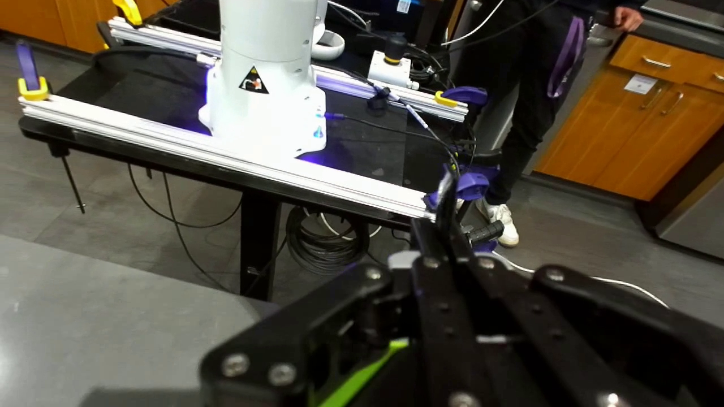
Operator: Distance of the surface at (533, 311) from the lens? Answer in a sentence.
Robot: The range from the camera to the surface at (533, 311) is 9.7 cm.
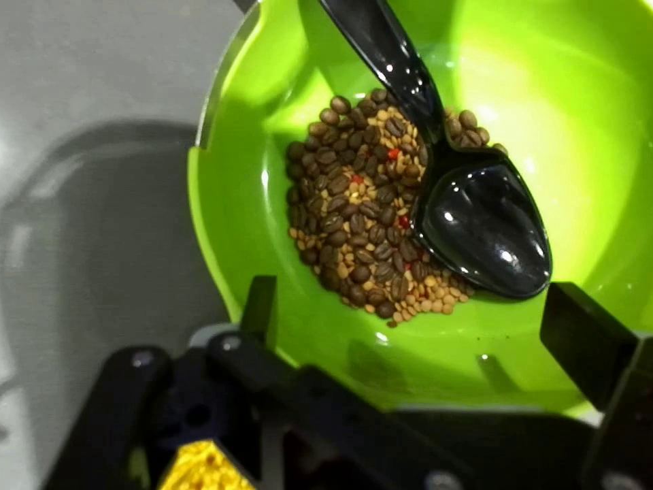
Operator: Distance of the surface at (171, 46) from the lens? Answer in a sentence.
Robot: The range from the camera to the surface at (171, 46) is 26.7 cm.
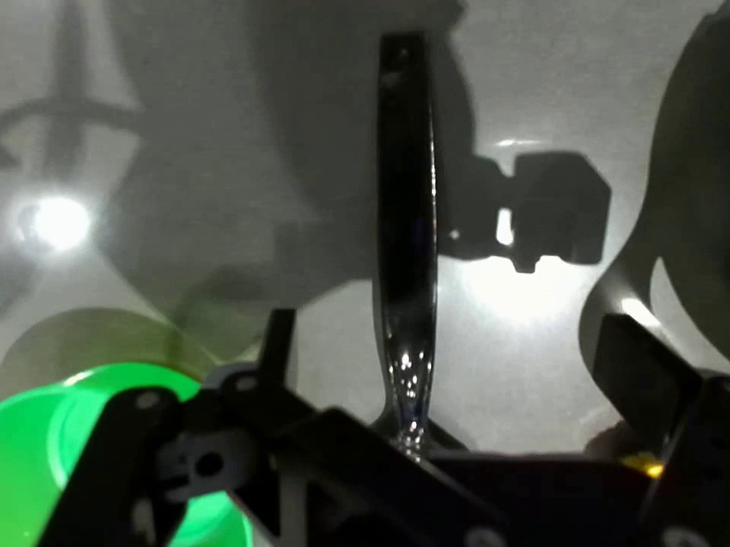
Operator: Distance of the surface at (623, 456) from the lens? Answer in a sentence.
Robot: The range from the camera to the surface at (623, 456) is 23.2 cm.
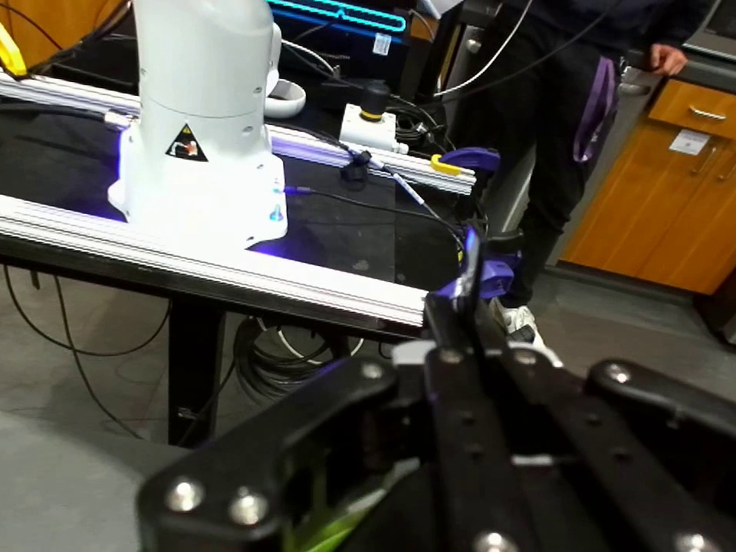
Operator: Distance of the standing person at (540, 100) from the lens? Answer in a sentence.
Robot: The range from the camera to the standing person at (540, 100) is 155.5 cm.
